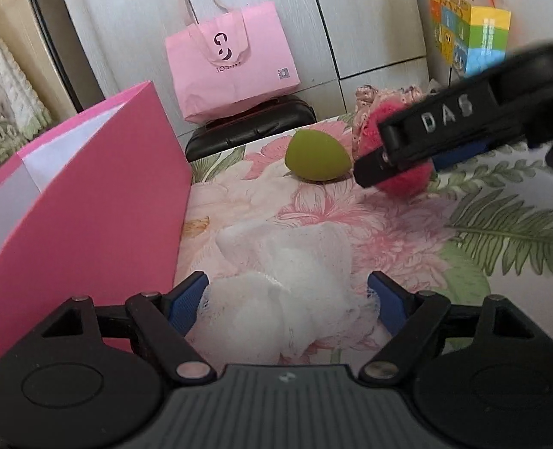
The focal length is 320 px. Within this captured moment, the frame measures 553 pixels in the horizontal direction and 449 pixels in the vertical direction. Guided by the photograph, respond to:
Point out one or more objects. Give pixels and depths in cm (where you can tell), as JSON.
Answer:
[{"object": "white mesh sponge", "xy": [281, 277]}, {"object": "green egg-shaped sponge", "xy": [316, 155], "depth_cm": 24.2}]

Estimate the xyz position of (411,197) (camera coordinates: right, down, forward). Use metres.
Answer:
(0.094, -0.018, 0.209)

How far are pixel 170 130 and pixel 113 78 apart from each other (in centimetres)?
73.0

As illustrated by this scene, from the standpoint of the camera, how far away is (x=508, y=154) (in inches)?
8.16

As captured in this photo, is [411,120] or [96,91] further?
[96,91]

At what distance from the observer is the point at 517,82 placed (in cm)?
7.8

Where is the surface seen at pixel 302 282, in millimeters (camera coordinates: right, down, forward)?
(10, 23, 127)

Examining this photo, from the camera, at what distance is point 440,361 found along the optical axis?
6.0cm

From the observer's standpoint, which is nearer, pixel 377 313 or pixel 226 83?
pixel 377 313

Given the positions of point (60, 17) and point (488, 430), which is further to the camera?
point (60, 17)

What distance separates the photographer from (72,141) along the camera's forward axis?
0.293 meters

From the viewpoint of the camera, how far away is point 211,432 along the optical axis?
46 mm

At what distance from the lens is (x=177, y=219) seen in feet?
0.843

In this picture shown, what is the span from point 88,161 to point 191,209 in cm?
14.1

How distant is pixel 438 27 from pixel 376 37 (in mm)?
250

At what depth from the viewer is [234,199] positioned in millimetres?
273

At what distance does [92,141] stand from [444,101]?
172 millimetres

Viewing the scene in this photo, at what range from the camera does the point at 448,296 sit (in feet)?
0.472
